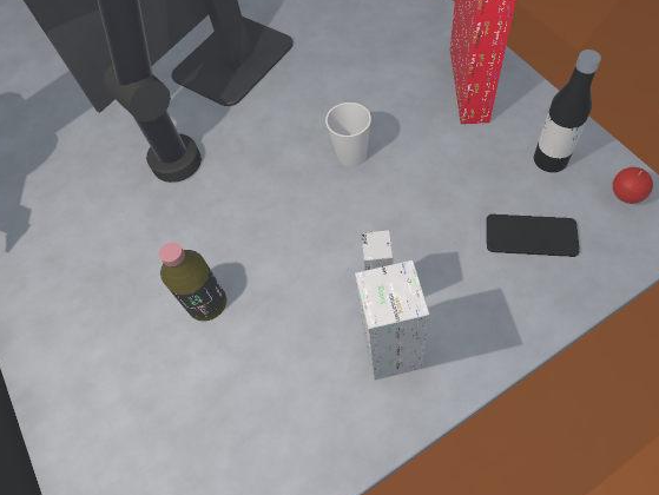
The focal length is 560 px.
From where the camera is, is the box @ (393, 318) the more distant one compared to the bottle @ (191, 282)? No
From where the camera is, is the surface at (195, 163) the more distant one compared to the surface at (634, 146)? No
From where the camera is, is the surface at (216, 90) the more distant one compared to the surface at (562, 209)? Yes
